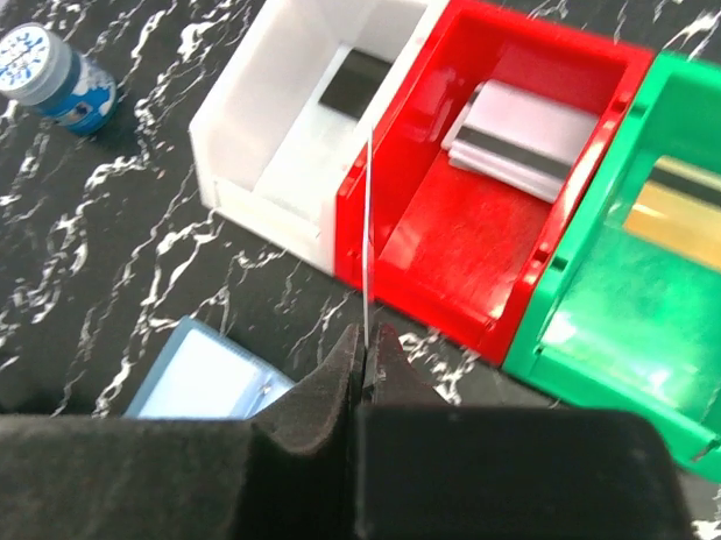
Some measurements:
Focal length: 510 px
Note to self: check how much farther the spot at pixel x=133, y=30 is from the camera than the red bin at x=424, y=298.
19.8cm.

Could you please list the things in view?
There are white, red and green bins, some flat card-like items, a blue jar with a pale lid, a pale blue and white flat item, and a dark gripper.

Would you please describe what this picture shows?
A dark gripper is held over a black marble-patterned surface with a row of coloured bins holding flat card-like items, and a blue jar and a pale flat item nearby.

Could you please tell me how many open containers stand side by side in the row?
There are three of them.

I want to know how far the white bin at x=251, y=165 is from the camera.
38.8cm.

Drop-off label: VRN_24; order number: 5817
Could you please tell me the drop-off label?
The drop-off label is VRN_24.

